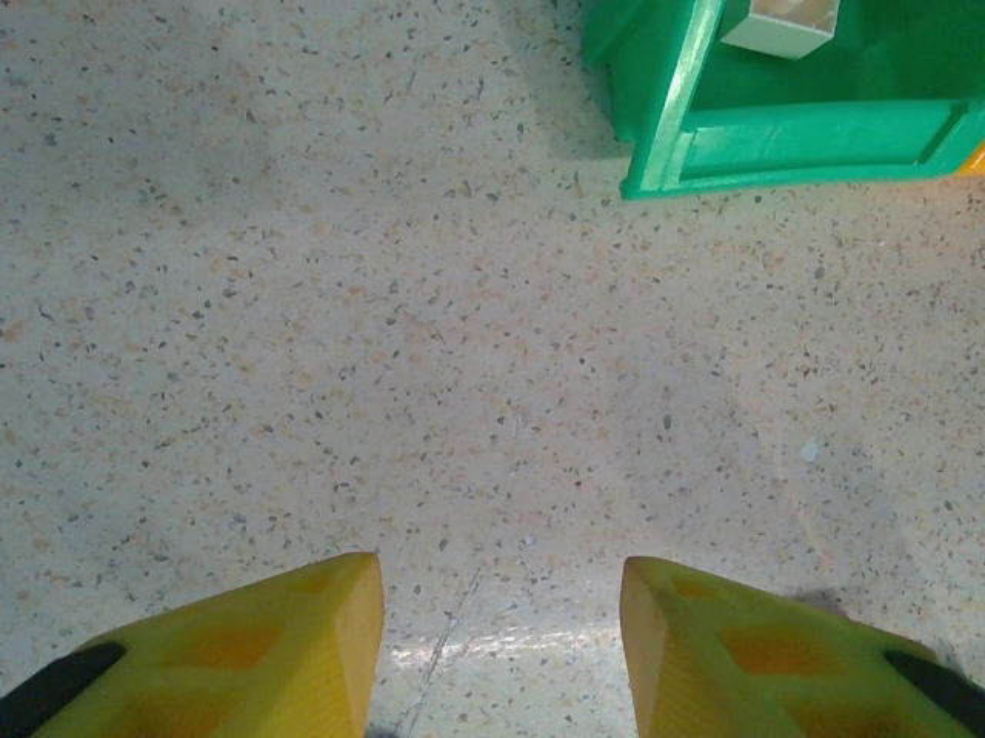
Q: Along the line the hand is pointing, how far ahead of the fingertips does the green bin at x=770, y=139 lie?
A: Roughly 0.124 m.
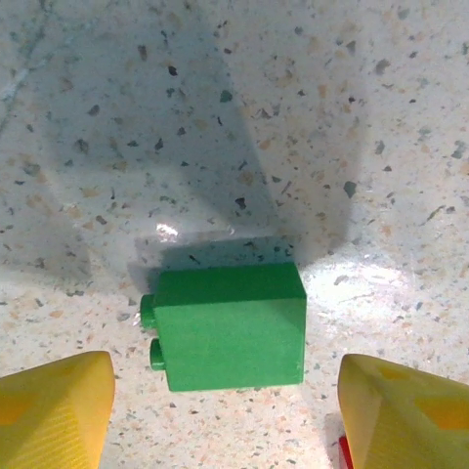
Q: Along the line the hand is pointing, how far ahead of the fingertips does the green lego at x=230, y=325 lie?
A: Roughly 0.009 m.
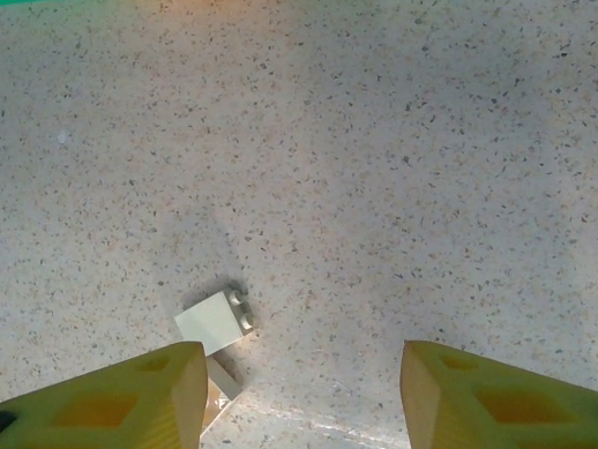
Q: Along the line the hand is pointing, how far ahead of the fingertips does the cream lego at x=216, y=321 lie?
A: Roughly 0.147 m.
